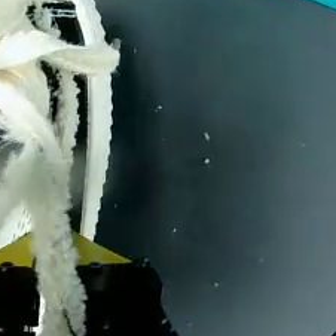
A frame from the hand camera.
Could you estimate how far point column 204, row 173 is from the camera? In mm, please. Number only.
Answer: 196
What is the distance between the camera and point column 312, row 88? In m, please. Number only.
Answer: 0.242
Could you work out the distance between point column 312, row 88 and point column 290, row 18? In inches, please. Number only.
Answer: 2.3
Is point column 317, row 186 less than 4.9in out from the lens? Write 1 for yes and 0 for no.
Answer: 0
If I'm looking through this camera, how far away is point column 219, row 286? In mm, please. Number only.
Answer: 216
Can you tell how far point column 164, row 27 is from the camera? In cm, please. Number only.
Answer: 17.4
